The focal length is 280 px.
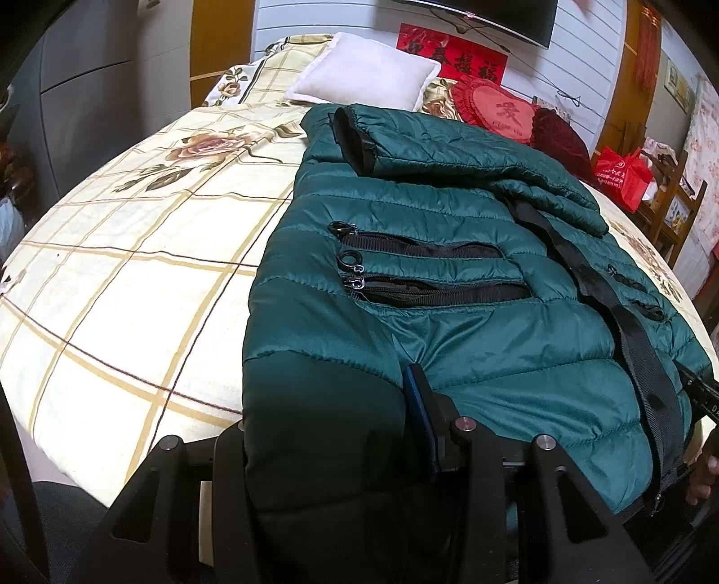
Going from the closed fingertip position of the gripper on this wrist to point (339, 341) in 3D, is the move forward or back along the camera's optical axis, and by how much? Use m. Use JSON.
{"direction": "back", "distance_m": 0.031}

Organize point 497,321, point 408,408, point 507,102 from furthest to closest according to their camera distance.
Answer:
point 507,102
point 497,321
point 408,408

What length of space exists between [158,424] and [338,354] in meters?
0.10

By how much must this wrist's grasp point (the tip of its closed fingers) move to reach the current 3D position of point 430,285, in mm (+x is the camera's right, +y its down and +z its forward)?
(36, -43, 6)

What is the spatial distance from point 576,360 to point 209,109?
80.7 centimetres

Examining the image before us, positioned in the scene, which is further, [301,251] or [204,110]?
[204,110]

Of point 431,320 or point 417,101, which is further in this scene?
point 417,101

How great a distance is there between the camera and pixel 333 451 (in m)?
0.07

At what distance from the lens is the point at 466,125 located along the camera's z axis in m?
0.28

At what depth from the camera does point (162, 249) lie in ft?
0.57

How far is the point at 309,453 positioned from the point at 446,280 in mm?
110

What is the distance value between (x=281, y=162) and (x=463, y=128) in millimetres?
228

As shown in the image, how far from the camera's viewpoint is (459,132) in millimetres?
267

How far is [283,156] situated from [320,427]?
0.34 meters

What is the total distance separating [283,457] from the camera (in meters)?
0.06

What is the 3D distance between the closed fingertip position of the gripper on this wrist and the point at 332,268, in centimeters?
5.3

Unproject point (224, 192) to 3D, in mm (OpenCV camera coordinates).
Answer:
(-135, -108, 236)

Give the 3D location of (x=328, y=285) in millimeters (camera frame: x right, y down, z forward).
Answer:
(-14, -7, 123)

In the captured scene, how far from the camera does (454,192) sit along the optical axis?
0.718ft

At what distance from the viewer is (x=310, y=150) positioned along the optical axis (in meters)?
0.25

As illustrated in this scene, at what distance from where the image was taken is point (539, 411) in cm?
9.1

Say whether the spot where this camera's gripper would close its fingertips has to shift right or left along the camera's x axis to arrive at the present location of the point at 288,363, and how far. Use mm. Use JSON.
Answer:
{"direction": "left", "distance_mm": 23}

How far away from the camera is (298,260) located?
0.430 feet

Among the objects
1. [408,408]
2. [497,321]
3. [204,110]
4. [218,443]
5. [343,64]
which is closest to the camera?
[218,443]

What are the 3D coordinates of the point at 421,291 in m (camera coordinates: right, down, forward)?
(0.030, -0.005, 0.133)

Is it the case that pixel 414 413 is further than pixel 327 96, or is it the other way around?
pixel 327 96

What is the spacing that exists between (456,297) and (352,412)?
0.08m
